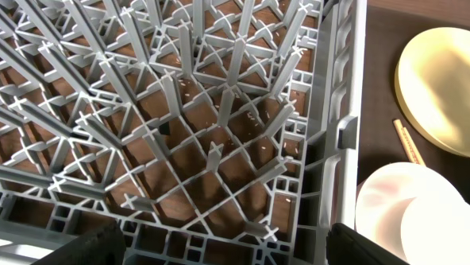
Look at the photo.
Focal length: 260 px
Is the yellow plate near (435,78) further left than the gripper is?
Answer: no
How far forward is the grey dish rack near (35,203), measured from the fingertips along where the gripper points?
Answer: 13.7cm forward.
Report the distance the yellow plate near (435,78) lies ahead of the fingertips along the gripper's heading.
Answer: About 27.8cm, forward only.
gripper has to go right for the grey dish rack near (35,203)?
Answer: no
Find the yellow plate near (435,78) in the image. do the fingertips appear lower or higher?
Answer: The fingertips are lower in the image.
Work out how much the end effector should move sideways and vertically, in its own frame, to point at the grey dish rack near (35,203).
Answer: Go 19.5cm left and 9.8cm down.
